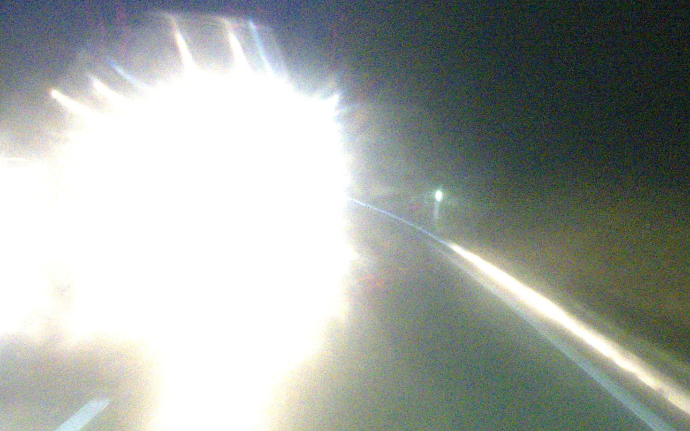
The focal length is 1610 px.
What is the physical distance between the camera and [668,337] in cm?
1472

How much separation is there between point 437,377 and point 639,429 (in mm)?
2448

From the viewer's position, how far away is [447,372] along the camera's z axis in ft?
40.7

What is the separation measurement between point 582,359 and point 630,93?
1093 inches

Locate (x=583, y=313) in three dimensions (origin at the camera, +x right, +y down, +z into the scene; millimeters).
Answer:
(2398, 985, 16128)

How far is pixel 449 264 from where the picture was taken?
25.7 meters

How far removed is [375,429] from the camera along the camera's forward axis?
30.7 ft

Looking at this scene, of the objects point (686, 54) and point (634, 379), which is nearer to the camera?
point (634, 379)

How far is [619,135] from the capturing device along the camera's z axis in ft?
133

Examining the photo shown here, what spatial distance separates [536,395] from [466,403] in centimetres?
80

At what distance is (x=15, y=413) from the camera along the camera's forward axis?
10.2 meters

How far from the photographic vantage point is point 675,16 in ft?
116

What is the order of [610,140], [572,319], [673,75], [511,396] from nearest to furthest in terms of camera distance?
1. [511,396]
2. [572,319]
3. [673,75]
4. [610,140]

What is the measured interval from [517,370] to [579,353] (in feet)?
4.39

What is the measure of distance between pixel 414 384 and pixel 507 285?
1016 centimetres

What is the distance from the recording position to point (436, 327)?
52.0 feet

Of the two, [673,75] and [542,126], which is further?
[542,126]

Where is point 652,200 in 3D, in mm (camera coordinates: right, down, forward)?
(5195, -243, 27087)

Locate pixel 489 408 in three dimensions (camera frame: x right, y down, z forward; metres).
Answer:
(0.94, 1.26, 10.51)

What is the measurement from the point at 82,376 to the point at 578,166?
99.6 ft

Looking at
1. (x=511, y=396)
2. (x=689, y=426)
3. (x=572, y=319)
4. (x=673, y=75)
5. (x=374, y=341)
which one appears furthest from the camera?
(x=673, y=75)

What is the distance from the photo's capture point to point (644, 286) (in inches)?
788

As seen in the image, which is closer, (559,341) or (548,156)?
(559,341)
